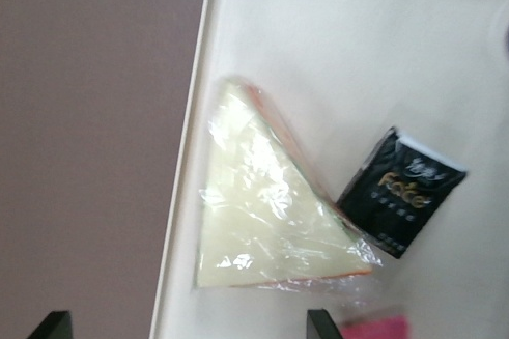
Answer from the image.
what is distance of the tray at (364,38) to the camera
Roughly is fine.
11 inches
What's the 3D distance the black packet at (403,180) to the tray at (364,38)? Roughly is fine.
4 inches
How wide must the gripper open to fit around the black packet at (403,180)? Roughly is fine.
2 inches
